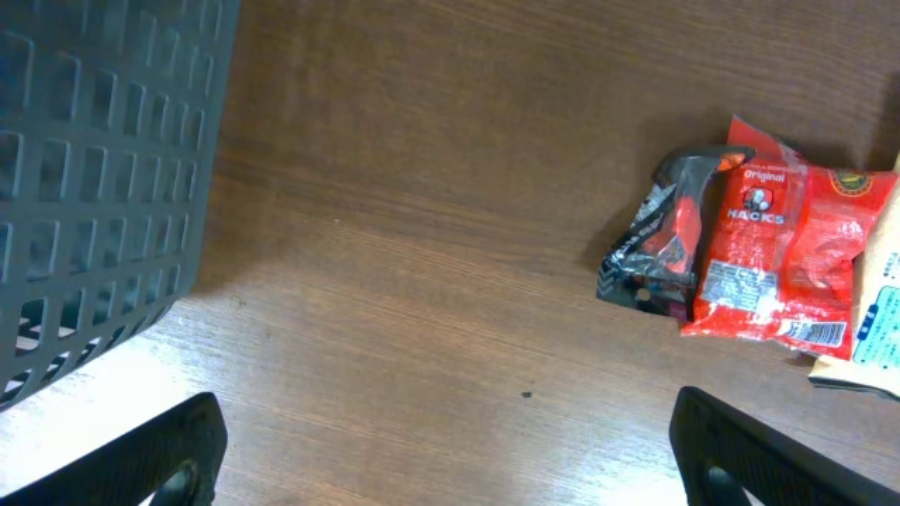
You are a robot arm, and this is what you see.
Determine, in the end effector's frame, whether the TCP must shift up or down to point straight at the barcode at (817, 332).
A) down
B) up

A

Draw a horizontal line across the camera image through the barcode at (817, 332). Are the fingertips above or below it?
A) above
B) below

B

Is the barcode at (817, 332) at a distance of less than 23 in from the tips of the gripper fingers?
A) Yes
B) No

A

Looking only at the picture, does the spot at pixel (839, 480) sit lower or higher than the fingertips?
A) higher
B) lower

B

